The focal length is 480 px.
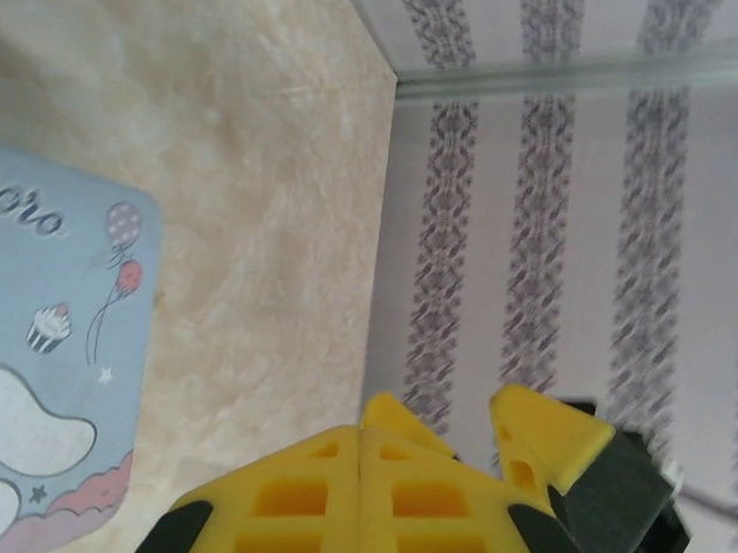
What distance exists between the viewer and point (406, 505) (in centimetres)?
7.1

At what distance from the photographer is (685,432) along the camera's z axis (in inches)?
22.61

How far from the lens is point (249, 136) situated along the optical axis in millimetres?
367

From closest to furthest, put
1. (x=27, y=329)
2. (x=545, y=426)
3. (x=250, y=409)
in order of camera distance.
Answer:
(x=27, y=329) → (x=545, y=426) → (x=250, y=409)

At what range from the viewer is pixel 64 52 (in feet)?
0.732

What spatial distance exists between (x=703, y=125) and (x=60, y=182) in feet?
2.355

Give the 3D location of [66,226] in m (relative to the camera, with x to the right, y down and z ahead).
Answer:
(-0.099, -0.016, 0.152)

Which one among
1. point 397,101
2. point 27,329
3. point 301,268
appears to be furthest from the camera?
point 397,101

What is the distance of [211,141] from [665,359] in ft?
1.895

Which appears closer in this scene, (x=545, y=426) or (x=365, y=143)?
(x=545, y=426)

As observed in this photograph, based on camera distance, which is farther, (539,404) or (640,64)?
(640,64)

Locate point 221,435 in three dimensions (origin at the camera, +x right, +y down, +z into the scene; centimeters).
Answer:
(-11.3, 12.2, 36.1)

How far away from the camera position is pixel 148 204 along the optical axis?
184mm

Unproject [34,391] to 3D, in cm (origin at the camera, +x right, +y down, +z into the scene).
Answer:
(-10.6, 3.6, 14.6)

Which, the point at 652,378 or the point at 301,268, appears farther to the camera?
the point at 652,378

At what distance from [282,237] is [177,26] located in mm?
184

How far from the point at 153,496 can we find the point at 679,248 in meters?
0.634

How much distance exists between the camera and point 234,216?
0.357 metres

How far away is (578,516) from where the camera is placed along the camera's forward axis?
0.149 metres

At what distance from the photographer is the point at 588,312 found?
2.065 feet

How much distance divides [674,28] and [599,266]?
29.6 cm

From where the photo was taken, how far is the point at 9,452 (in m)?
0.141

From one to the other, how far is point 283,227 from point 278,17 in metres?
0.174
